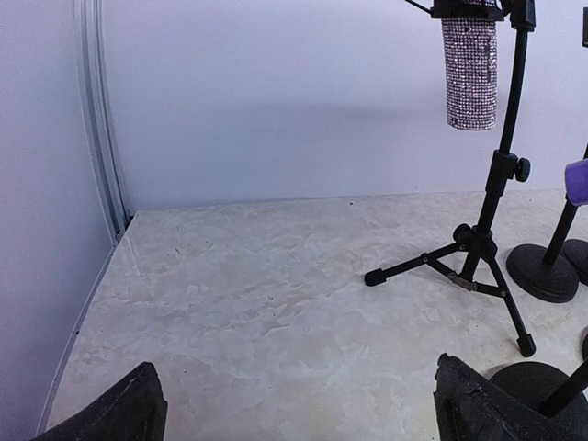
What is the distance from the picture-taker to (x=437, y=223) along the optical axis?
17.67 inches

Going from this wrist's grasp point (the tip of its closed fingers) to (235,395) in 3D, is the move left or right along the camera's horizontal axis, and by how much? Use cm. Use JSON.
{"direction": "left", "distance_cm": 4.7}

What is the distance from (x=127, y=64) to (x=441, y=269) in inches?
18.64

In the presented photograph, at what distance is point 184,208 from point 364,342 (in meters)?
0.342

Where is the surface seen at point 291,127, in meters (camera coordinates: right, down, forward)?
(-0.005, -0.134, 0.454)

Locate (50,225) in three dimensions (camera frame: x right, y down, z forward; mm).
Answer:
(-272, 5, 290)

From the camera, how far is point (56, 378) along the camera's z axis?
229mm

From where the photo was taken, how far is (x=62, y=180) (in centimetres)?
32.2

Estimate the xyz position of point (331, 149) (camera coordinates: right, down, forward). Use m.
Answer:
(0.054, -0.107, 0.479)

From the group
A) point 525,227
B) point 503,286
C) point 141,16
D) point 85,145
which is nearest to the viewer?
point 503,286

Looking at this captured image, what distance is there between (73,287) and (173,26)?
1.176ft

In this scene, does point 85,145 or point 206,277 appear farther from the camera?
point 85,145

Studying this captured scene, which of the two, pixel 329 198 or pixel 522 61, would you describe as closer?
pixel 522 61

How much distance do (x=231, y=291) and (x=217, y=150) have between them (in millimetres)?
225

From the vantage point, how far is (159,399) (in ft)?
0.304

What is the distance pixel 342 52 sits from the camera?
1.344 feet

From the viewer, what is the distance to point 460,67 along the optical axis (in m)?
0.177

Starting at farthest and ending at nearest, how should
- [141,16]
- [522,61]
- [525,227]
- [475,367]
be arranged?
1. [525,227]
2. [141,16]
3. [475,367]
4. [522,61]

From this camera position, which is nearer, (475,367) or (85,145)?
(475,367)

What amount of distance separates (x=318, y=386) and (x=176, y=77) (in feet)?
1.334

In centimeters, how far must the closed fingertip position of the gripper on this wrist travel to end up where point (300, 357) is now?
17.2

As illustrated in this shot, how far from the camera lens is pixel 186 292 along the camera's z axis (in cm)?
32.2

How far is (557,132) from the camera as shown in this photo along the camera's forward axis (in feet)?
1.705

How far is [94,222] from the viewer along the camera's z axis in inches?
15.94

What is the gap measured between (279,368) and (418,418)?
117 mm

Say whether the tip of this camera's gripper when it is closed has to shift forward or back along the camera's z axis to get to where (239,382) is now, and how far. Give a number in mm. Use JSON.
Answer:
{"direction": "forward", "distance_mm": 137}

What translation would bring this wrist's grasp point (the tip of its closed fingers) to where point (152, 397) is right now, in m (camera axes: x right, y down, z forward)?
(-0.047, 0.006, -0.007)
